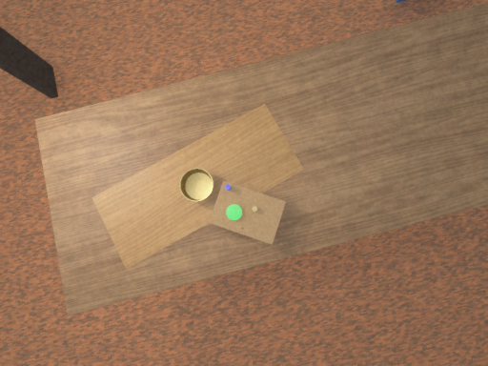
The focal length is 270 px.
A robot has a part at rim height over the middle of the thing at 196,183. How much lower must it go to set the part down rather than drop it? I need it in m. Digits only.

0.04

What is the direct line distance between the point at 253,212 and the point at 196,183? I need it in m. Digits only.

0.21

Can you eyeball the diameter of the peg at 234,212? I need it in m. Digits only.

0.05

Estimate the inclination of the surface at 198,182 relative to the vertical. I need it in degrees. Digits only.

90

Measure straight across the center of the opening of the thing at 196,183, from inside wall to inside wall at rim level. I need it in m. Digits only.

0.10

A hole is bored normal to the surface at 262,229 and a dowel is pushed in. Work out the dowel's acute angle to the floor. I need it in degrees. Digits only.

90

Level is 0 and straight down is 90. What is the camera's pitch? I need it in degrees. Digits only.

83

